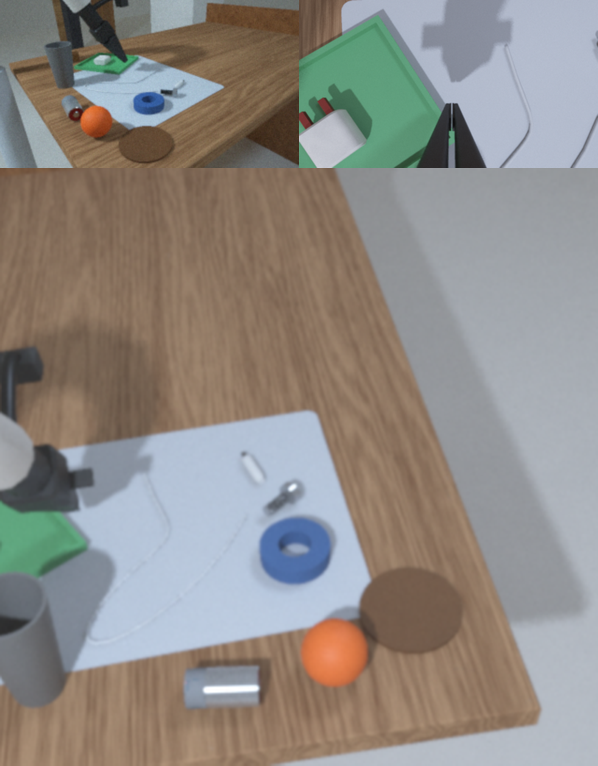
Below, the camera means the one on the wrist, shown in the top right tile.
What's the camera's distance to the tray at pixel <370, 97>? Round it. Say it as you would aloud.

Eighteen centimetres

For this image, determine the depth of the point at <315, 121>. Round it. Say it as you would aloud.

Seventeen centimetres

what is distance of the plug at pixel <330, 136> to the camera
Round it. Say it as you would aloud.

Fifteen centimetres

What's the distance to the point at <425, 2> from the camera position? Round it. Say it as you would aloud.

Nineteen centimetres

